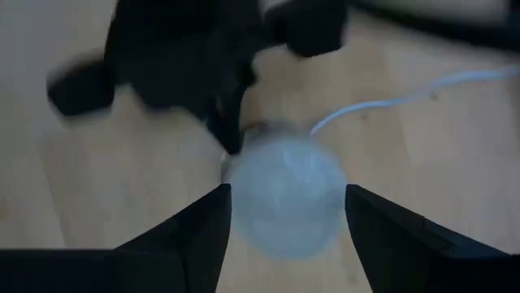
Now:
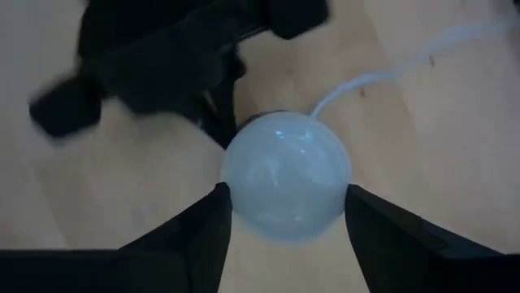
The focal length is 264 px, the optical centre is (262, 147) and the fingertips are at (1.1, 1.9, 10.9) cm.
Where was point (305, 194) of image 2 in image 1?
[304, 210]
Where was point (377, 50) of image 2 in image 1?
[385, 79]
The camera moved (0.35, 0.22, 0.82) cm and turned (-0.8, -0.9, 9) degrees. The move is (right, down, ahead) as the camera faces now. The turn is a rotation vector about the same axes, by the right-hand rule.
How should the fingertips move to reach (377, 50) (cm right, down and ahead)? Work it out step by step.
Match in image 1: (385, 79)
Lens distortion: small
Corrected for the turn = (385, 79) rotated by (0.8, 0.9, -9) degrees = (378, 56)
Parallax in y = 56 − 50 = 6 px, too small to triangulate
Estimated depth ≈ 24.9 cm
Right of the camera = (x − centre x) × depth ÷ focal length = (377 − 262) × 24.9 ÷ 264 = 10.8 cm
Down from the camera = (y − centre y) × depth ÷ focal length = (50 − 147) × 24.9 ÷ 264 = -9.1 cm
From the fingertips = (right, down, depth) − fingertips = (10.8, -9.1, 24.9) − (1.1, 1.9, 10.9) = (9.7, -11.0, 14.0) cm
Would closing now pinch that exact spot? no
